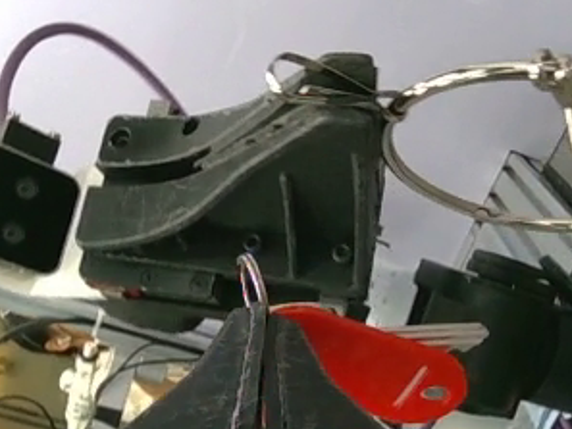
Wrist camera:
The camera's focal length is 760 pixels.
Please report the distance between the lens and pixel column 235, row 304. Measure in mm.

About 256 mm

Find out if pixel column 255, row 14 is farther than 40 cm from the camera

Yes

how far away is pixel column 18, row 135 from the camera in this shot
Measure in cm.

About 29.2 cm

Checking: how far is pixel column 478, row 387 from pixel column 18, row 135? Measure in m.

About 0.261 m

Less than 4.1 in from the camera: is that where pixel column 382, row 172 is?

No

